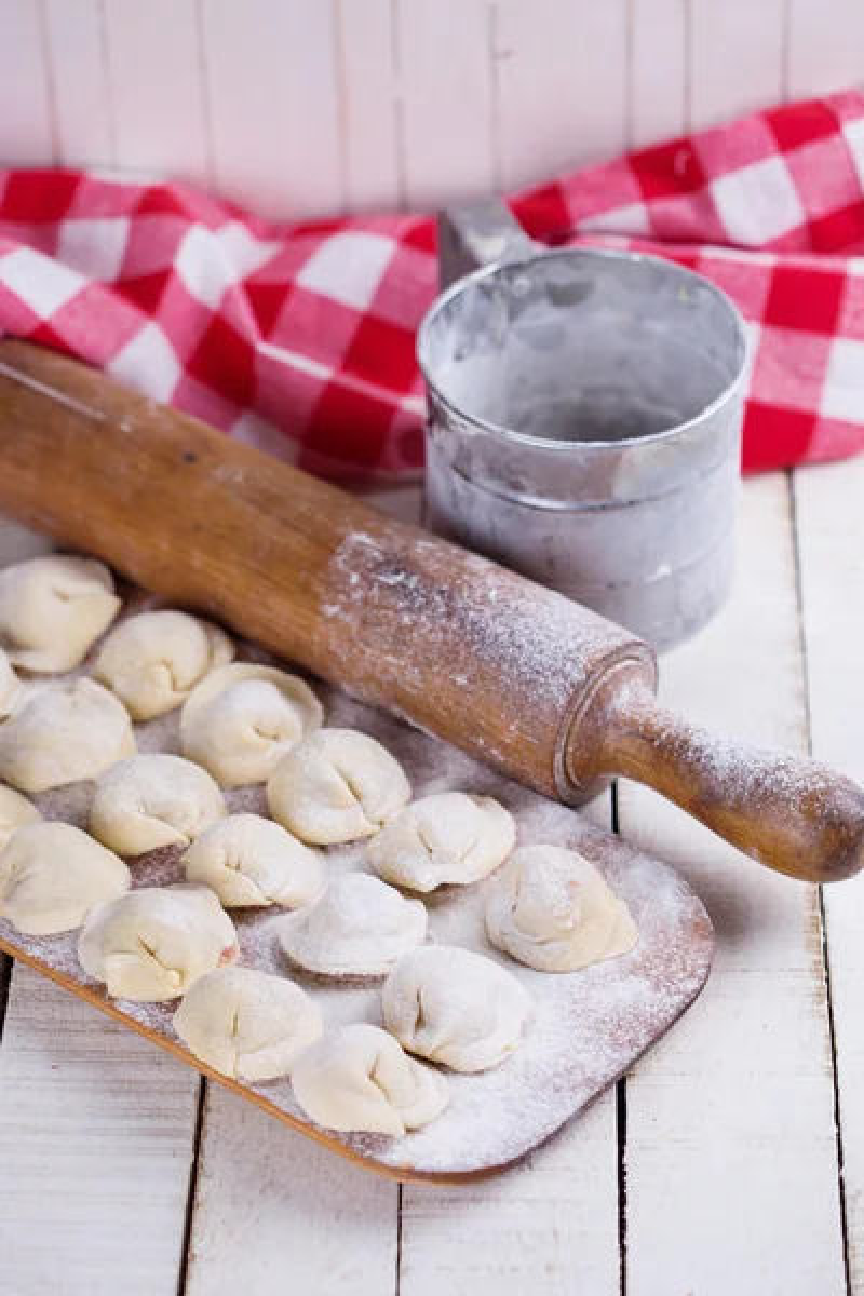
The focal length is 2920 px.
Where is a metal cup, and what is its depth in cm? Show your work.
Position in the image: (586, 420)
Edge pixels: (478, 208), (690, 631)
Span in pixels = sqrt((690 - 478)^2 + (631 - 208)^2) = 473 px
Physical span ≈ 14.3 cm
Depth = focal length * physical span / span in pixels = 2920 * 14.3 / 473 = 88.3 cm
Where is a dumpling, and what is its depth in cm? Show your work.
Position in the image: (156, 942)
Edge pixels: (78, 957), (232, 925)
Span in pixels = sqrt((232 - 78)^2 + (957 - 925)^2) = 157 px
Physical span ≈ 4.1 cm
Depth = focal length * physical span / span in pixels = 2920 * 4.1 / 157 = 76.3 cm
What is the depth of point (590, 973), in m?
0.761
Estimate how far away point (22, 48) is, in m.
0.947
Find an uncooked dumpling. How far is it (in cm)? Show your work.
Position in the image: (366, 1085)
Edge pixels: (294, 1068), (448, 1102)
Span in pixels = sqrt((448 - 294)^2 + (1102 - 1068)^2) = 158 px
Physical span ≈ 3.9 cm
Depth = focal length * physical span / span in pixels = 2920 * 3.9 / 158 = 72.1 cm
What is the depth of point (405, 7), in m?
0.942
